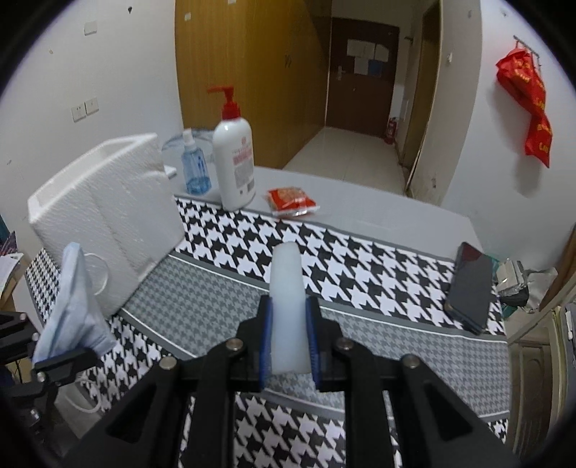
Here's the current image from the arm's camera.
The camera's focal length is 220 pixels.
Query: Which one's nearer, the white pump bottle located at column 234, row 162 or the surface at column 162, row 147?
Result: The white pump bottle located at column 234, row 162 sits closer.
Query: Seen from the camera, which is farther off, the white foam stick located at column 286, row 302 or the red packet located at column 292, row 200?
Result: It's the red packet.
Query: From the camera, how far is the foam box located at column 108, row 220?
Result: Estimated at 6.9 in.
Query: Depth estimate for the blue spray bottle located at column 194, row 169, please.
Result: About 14.6 in.
